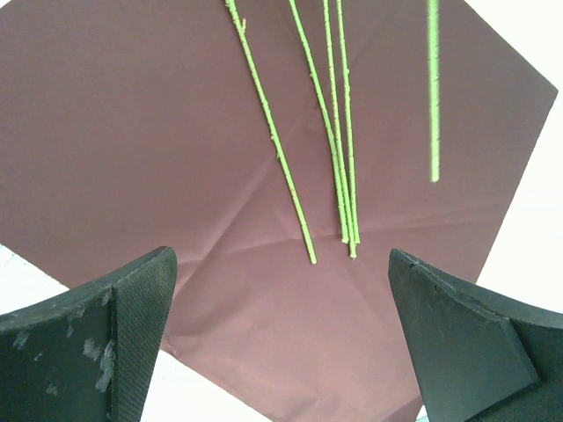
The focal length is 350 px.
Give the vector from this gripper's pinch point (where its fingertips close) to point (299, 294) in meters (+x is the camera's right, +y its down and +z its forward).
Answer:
(0.019, 0.060, 0.179)

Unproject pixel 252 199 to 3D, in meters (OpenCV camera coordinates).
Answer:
(-0.025, -0.012, 0.332)

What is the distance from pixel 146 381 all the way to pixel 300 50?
35.9 centimetres

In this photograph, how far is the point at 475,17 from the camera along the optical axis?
1.532 ft

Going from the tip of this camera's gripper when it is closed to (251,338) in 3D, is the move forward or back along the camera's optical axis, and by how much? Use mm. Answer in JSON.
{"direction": "forward", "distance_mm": 159}

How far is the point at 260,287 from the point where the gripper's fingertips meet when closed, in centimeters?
17.8

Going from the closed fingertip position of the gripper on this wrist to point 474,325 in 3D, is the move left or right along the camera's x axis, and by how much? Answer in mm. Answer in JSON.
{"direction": "right", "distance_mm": 45}

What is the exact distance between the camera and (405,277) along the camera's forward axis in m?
0.128

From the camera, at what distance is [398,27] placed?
1.393ft

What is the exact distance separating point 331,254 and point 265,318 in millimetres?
90

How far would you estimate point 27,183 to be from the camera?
0.282 m

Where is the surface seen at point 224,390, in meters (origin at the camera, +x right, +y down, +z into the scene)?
(-0.046, 0.154, 0.295)

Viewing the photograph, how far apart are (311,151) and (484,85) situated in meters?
0.271

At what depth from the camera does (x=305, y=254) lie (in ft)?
1.106

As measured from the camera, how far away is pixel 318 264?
339mm

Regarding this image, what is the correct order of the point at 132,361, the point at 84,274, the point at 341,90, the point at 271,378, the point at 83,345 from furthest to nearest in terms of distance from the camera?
the point at 341,90, the point at 271,378, the point at 84,274, the point at 132,361, the point at 83,345

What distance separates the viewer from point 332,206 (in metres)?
0.355

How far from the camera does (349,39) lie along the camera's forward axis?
15.77 inches

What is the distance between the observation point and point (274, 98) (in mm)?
359

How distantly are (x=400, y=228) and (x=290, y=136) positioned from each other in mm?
154

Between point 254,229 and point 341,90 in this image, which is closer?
point 254,229

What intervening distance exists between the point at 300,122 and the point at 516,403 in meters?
0.322

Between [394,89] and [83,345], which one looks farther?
[394,89]

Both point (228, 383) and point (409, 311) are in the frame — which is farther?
point (228, 383)

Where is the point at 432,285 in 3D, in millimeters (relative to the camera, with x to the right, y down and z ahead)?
(47, 22, 104)

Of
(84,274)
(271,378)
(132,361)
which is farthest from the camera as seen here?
(271,378)

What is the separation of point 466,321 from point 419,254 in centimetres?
30.8
